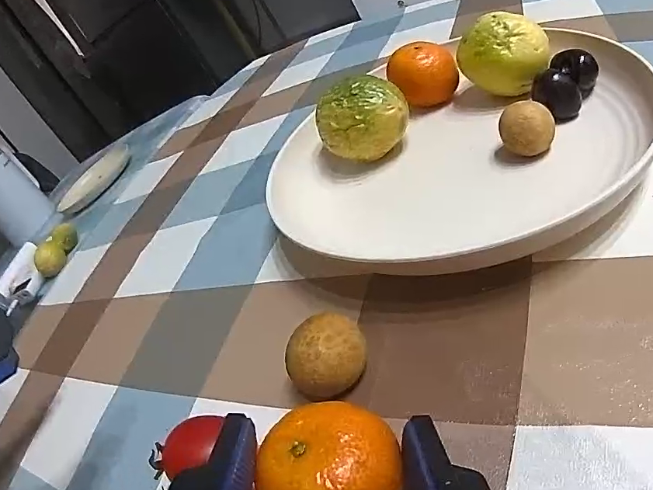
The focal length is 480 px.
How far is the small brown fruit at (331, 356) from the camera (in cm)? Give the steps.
Real span ≈ 2.8 cm
Edge pixels: (284, 356), (367, 356)
Span in the image = 367 − 284 = 83 px
Depth = focal length × real span / span in the image = 480 × 2.8 / 83 = 16.2 cm
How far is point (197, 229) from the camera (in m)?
0.308
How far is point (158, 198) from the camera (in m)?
0.389
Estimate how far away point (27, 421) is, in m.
0.267
